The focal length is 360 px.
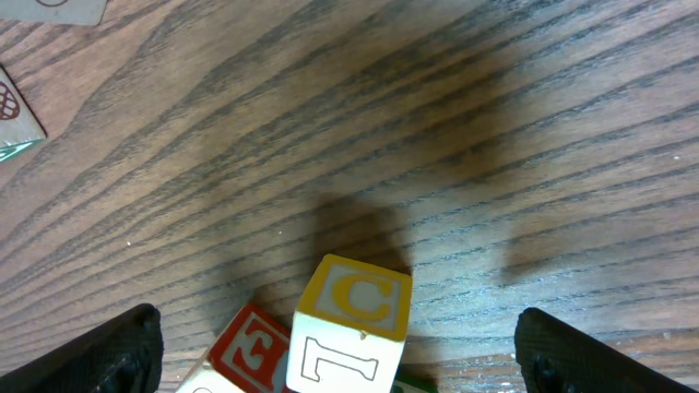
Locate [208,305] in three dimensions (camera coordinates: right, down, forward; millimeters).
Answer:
(-56, 44, 142)

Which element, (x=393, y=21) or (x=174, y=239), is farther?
(x=174, y=239)

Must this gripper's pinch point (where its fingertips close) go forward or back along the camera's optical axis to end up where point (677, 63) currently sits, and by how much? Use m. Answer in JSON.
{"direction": "back", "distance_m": 0.017}

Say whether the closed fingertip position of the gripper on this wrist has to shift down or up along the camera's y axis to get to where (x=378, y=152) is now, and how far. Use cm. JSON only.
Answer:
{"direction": "up", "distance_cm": 4.7}

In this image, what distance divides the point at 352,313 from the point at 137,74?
0.099m

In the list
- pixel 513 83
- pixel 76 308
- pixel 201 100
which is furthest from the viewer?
pixel 76 308

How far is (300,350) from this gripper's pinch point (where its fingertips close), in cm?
1.5

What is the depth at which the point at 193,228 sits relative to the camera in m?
0.129

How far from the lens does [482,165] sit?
3.79 inches

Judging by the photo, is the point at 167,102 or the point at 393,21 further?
the point at 167,102

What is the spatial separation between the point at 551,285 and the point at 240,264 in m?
0.103

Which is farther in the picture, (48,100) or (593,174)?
(48,100)

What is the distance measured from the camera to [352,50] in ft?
0.306

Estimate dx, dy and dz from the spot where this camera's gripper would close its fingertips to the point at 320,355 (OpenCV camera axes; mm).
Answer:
(-7, 9, 1)

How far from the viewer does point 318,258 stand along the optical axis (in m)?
0.120

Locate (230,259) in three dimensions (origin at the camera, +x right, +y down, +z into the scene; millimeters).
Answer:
(-42, 24, 130)

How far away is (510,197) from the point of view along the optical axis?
98mm

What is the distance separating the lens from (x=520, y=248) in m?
0.102

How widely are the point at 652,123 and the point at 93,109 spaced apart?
0.538 ft

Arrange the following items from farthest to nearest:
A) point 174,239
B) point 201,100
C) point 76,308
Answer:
point 76,308 > point 174,239 > point 201,100

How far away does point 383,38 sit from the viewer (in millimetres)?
91

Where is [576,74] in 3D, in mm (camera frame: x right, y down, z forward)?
(55, -29, 83)

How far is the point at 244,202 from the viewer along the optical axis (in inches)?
4.70

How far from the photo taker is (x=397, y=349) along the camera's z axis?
9.0 cm

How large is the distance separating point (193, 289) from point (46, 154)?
0.247ft

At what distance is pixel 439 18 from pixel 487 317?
9.0 cm
